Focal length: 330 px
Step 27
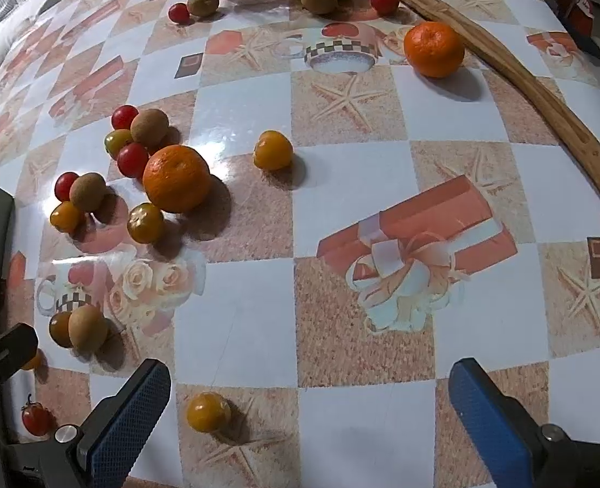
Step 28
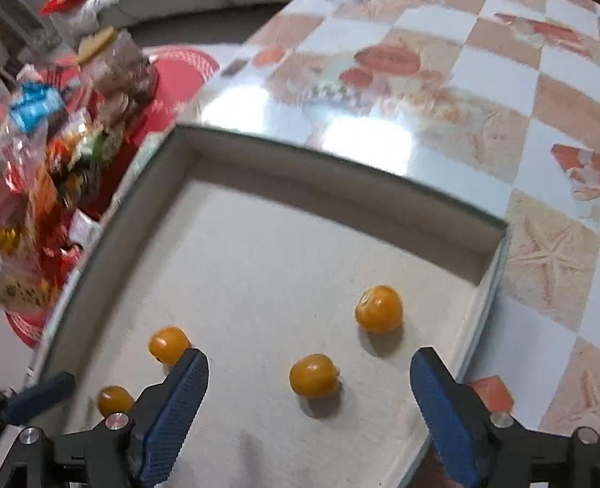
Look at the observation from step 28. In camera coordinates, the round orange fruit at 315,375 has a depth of thirteen centimetres.
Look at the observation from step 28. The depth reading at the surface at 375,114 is twenty-one centimetres.
